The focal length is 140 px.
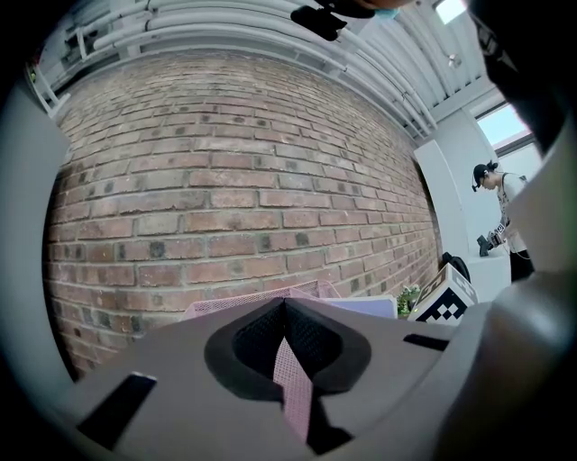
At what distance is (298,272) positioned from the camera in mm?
359

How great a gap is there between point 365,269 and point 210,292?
19.71 inches

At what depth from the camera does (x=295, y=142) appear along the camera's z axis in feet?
1.450

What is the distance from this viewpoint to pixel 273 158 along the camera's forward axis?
39.5 cm

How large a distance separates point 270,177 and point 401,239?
72.4cm

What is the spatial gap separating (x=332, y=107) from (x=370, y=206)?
63.5 cm

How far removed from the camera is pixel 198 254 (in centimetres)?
27.8

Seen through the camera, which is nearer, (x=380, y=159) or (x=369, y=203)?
(x=369, y=203)

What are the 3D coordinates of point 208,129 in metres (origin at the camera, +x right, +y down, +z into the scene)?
(-0.244, -0.320, 0.334)

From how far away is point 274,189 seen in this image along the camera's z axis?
1.245 ft

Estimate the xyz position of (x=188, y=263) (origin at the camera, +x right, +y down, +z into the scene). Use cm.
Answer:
(-22.2, 7.4, 26.6)

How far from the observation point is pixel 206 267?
28.0 cm

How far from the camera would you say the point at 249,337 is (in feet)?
0.207

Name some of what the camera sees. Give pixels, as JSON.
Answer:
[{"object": "person", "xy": [512, 190]}]

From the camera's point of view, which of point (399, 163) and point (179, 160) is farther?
point (399, 163)

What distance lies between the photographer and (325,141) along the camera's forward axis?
50.7 centimetres

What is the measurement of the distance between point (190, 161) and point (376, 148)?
97.9 cm

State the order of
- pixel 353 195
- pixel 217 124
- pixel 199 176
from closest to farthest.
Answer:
pixel 199 176 < pixel 217 124 < pixel 353 195
